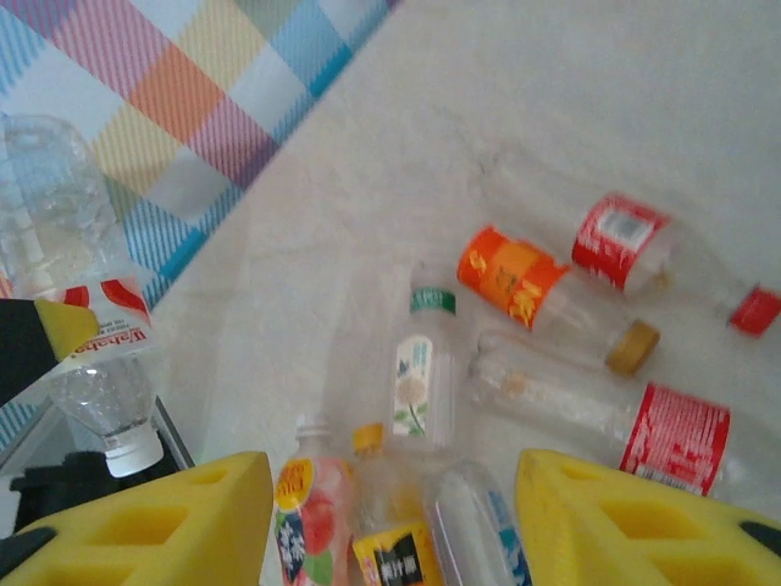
Please indicate whether the orange-label bottle located at (x=514, y=275) is to the left or right of the robot's gripper in the image.
A: right
B: left
A: right
If the orange-label bottle located at (x=514, y=275) were slid to the small white bottle located at (x=421, y=420), which way would it move in the image, down or up?
A: down
B: up
A: down
Tell me: which way should the gripper move sideways to line up with the small white bottle located at (x=421, y=420), left or right?
A: right
B: left
A: right
